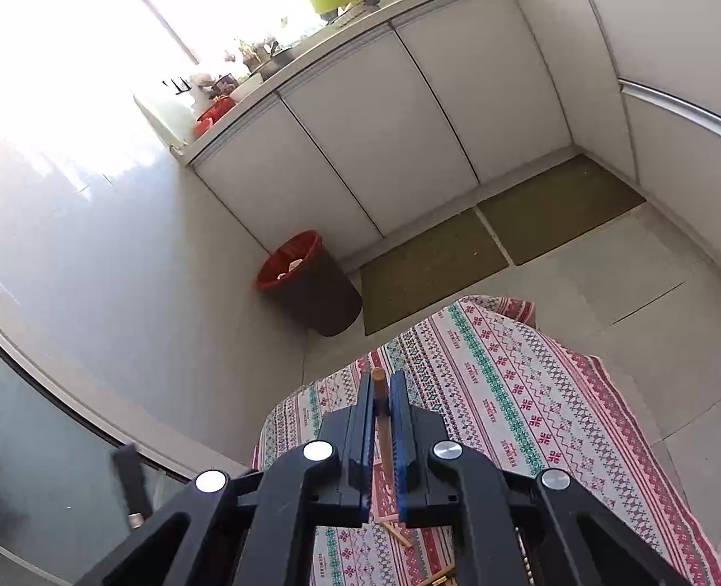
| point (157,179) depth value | 35 inches |
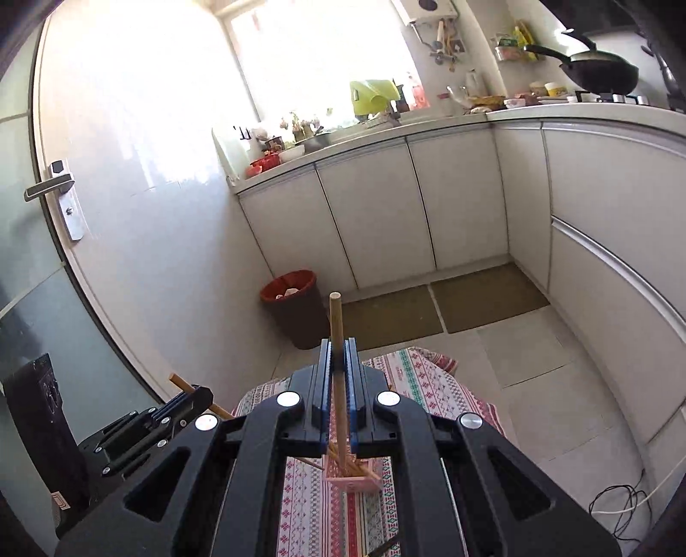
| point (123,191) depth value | 21 inches |
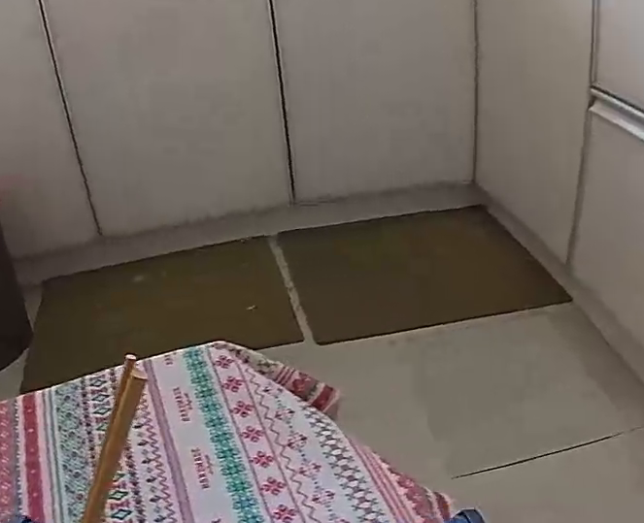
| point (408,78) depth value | 46 inches |
